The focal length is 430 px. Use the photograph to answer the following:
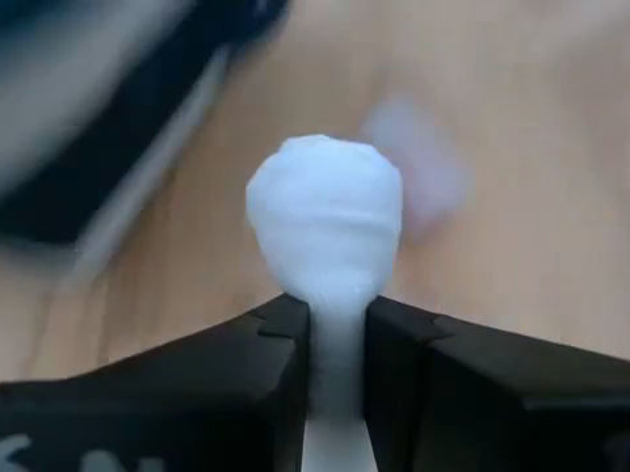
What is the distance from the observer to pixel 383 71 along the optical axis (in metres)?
0.256

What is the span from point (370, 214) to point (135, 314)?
0.424ft

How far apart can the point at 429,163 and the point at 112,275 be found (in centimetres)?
16.7

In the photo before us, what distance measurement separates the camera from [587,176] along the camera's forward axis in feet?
0.756

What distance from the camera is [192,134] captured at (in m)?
0.224

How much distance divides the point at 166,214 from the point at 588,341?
0.657 feet

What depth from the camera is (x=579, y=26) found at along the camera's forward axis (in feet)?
0.944

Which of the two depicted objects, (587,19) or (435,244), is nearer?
(435,244)

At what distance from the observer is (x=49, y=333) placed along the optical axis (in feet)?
0.566

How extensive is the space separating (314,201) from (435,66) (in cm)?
20.4

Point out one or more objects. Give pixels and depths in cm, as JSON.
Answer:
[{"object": "small white round-headed supply", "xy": [326, 211], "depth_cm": 9.5}]

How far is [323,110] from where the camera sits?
239 millimetres

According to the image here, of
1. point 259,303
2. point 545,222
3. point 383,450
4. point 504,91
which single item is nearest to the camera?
point 383,450

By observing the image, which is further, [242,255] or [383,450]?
[242,255]

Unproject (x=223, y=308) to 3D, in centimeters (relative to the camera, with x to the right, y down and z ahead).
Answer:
(-4.0, 3.2, 18.4)

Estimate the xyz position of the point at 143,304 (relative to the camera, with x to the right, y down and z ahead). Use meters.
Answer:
(-0.075, 0.030, 0.182)

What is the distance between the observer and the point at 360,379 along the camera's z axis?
0.088 meters

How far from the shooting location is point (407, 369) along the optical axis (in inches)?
2.58
